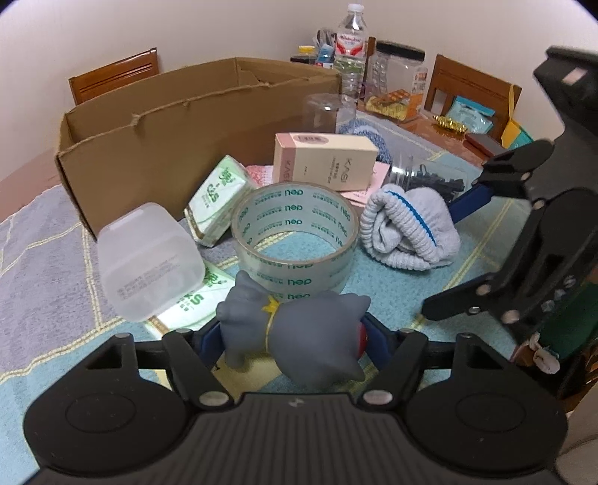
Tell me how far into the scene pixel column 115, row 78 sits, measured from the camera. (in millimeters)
764 millimeters
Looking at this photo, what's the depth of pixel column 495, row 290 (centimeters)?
10.8 centimeters
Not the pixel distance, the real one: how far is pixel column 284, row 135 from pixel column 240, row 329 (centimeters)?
14.2 centimeters
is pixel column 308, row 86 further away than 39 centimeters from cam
no
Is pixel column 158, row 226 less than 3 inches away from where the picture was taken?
no
